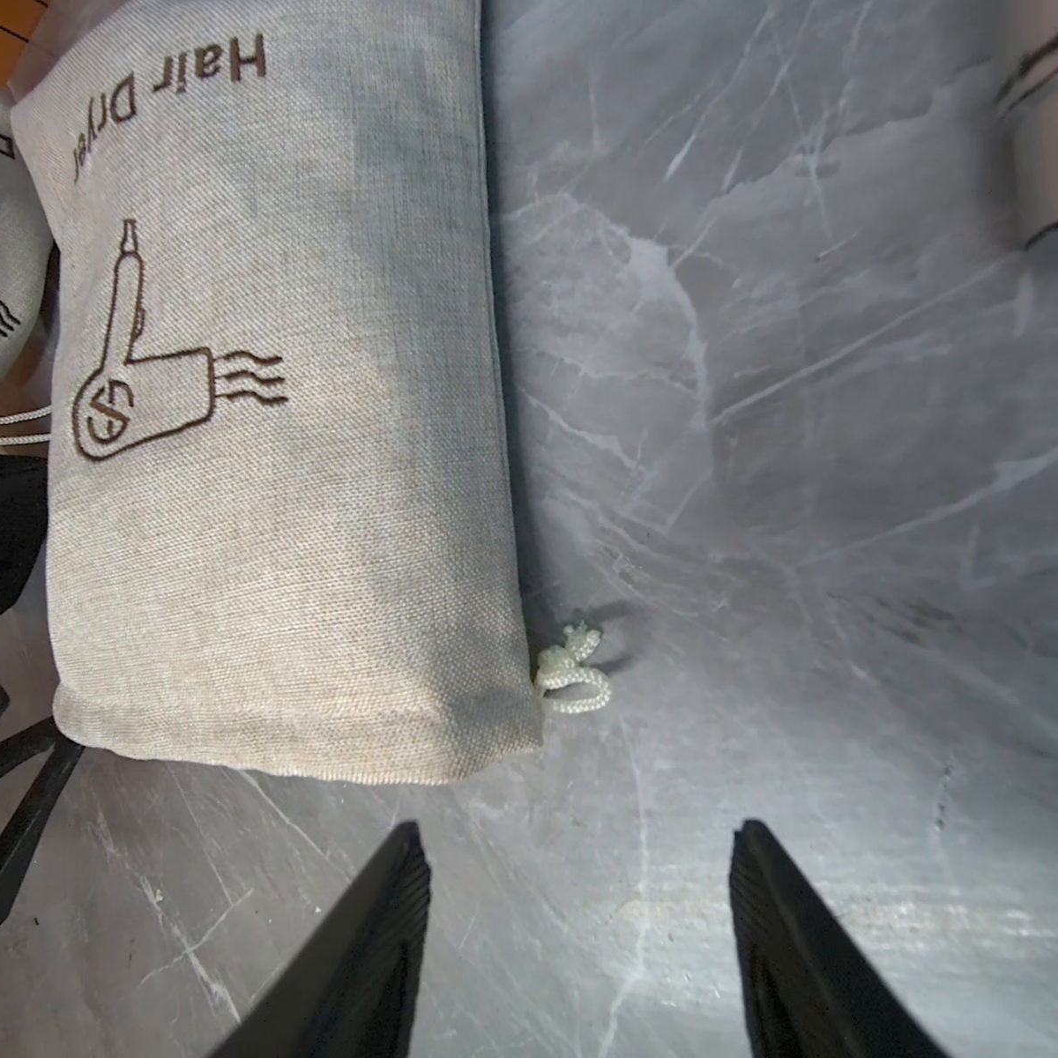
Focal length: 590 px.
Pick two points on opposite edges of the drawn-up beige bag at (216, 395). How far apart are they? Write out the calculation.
True size ~ 13.1 cm
Endpoints: (56, 407), (497, 376)
Size in the image = sqrt((497 - 56)**2 + (407 - 376)**2) = 442 px
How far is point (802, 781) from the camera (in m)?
0.139
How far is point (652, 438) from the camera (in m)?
0.159
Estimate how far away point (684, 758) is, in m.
0.154
